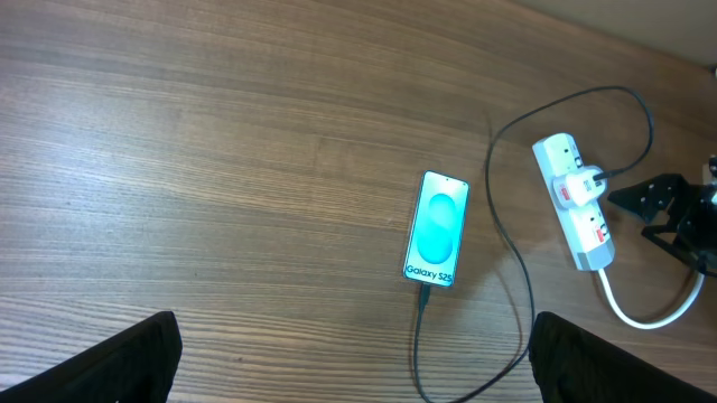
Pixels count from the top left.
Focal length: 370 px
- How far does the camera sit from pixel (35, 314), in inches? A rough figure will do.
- 14 inches
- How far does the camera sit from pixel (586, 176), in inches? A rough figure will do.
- 19 inches
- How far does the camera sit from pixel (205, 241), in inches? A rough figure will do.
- 16 inches
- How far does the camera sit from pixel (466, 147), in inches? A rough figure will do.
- 20 inches
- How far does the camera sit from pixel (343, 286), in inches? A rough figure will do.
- 18 inches
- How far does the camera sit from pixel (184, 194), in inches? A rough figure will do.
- 16 inches
